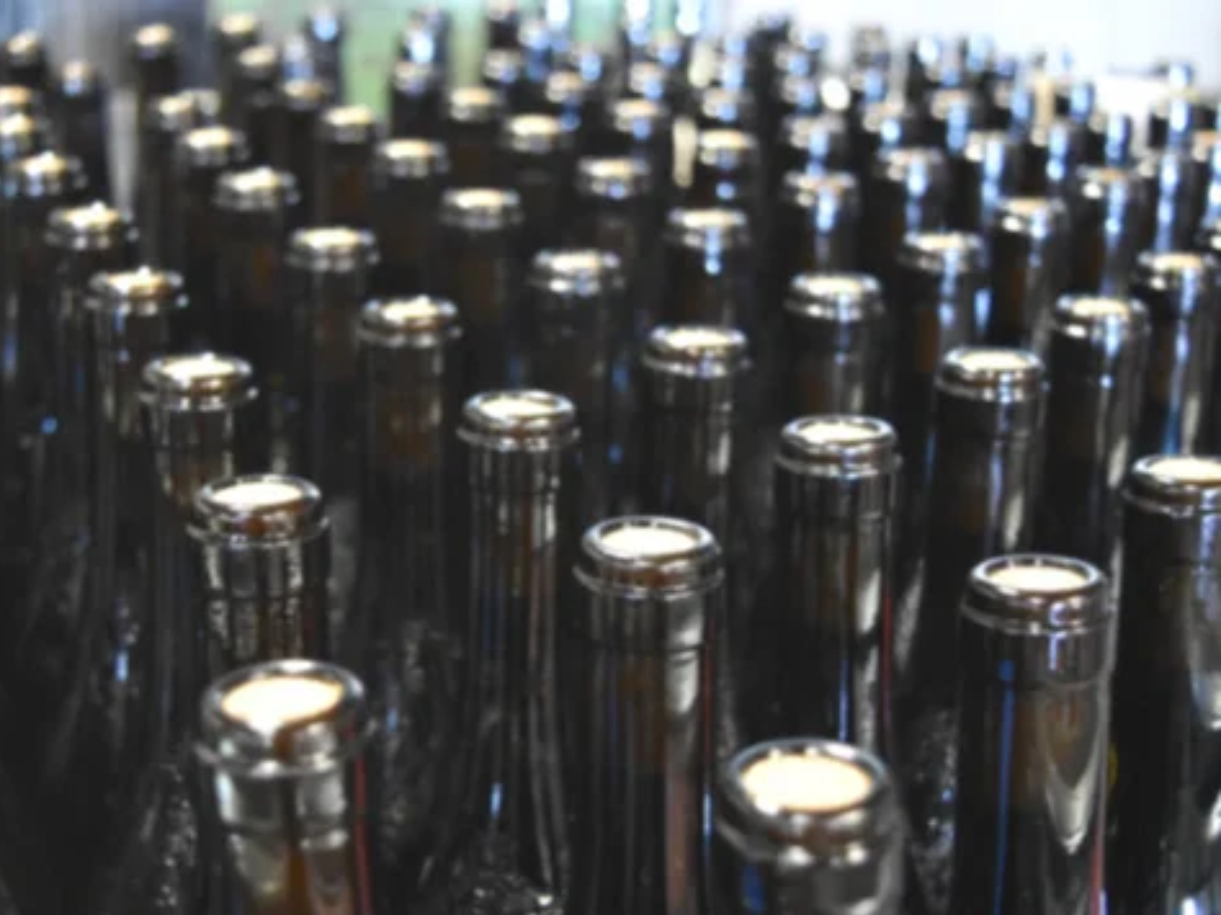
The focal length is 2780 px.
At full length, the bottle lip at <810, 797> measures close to thirty-one millimetres.
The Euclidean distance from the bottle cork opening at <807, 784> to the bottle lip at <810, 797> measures four millimetres.
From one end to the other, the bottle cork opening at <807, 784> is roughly twenty-two millimetres.
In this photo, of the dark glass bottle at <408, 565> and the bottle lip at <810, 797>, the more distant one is the dark glass bottle.
